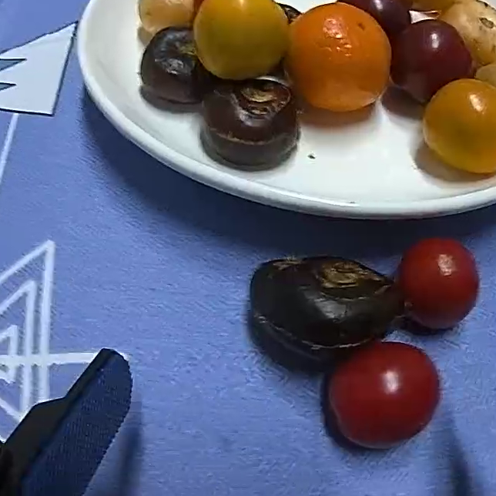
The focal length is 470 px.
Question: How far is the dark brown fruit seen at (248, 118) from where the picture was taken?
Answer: The distance between the lens and the dark brown fruit seen at (248, 118) is 17.2 cm.

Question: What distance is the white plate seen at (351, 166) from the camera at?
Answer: From where the picture was taken, the white plate seen at (351, 166) is about 19.2 cm away.

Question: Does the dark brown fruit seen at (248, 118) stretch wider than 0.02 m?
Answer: Yes.

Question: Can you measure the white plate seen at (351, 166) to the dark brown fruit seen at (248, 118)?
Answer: Going straight from the white plate seen at (351, 166) to the dark brown fruit seen at (248, 118) covers 4.7 cm.

